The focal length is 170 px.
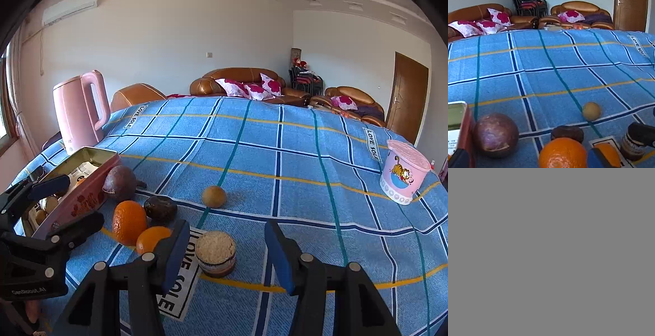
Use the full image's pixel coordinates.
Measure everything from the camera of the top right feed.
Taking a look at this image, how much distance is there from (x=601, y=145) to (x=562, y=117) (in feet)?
0.278

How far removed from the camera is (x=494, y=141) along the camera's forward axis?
0.474 ft

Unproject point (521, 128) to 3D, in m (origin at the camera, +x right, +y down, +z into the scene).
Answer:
(-0.038, 0.057, 0.209)

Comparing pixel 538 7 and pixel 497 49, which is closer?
pixel 497 49

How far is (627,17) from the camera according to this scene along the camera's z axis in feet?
12.166

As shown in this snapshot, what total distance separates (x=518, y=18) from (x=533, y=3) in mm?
598

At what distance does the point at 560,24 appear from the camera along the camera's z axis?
10.348 feet

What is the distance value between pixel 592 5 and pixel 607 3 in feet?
1.726

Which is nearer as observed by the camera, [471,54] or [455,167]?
[455,167]

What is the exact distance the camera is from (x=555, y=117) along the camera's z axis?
0.745 ft

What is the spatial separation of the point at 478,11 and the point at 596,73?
293.6cm

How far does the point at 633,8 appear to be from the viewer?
3566mm

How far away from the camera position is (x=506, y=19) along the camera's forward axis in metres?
2.901

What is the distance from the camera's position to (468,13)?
238.4cm

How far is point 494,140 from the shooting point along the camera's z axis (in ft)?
0.474

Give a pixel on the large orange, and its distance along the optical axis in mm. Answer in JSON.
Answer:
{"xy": [562, 162], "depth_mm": 129}

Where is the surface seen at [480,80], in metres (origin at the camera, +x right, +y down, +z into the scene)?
(-0.136, -0.010, 0.302)

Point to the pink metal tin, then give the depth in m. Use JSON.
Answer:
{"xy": [462, 137], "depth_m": 0.135}

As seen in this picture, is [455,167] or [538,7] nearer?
[455,167]
